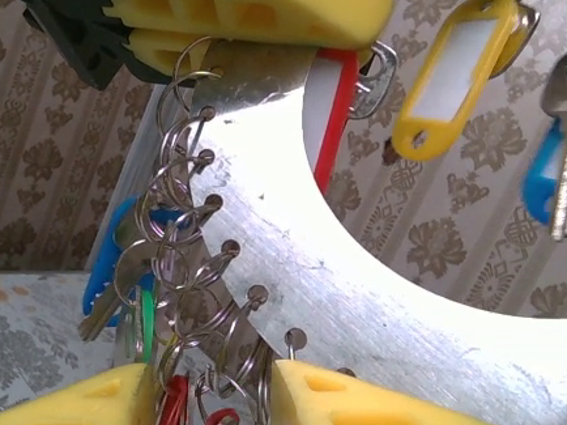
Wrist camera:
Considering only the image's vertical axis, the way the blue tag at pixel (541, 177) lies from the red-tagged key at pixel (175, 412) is up.
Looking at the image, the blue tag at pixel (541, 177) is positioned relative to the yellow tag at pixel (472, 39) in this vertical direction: down.
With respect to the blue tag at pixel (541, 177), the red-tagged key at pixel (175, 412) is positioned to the left in the frame.
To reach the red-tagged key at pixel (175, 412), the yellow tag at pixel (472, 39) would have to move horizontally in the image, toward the left.
